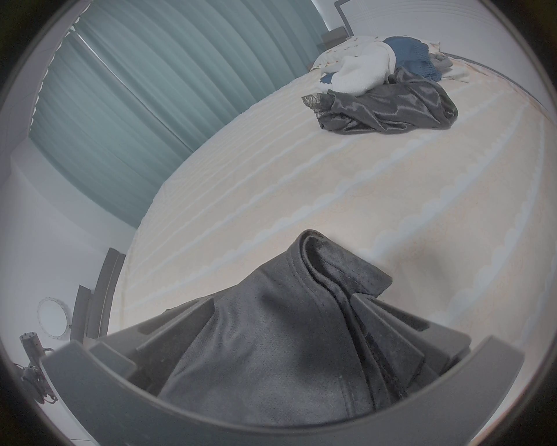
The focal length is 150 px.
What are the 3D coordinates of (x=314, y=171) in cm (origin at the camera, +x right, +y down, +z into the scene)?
(5.1, -7.3, 19.9)

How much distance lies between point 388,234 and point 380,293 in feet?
0.166

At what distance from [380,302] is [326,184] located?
14.2cm

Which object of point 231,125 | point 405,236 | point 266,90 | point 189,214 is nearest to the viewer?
point 405,236

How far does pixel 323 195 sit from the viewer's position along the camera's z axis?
6.72 inches

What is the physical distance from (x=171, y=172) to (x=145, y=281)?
153.1cm

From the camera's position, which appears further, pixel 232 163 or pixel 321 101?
pixel 232 163

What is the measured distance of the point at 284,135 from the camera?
1.032 feet

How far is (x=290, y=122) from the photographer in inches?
13.48

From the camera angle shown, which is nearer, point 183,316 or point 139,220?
point 183,316

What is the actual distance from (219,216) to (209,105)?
137.5cm

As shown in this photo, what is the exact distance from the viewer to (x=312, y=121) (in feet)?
0.949

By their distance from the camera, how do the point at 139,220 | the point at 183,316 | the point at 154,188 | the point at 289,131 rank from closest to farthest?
the point at 183,316
the point at 289,131
the point at 154,188
the point at 139,220

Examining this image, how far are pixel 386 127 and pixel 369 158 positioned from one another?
0.064 meters

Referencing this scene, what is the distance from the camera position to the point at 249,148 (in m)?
0.381

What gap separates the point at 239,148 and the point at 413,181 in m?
0.442

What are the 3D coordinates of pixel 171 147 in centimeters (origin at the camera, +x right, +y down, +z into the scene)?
(-106.8, -75.8, 121.5)

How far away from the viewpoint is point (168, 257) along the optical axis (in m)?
0.307

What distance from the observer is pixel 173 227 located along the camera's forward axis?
15.09 inches

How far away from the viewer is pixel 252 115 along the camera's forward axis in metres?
0.648

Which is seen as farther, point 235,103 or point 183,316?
point 235,103

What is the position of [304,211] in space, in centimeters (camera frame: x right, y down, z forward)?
(3.0, -1.4, 17.3)

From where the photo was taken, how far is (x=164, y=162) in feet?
4.255
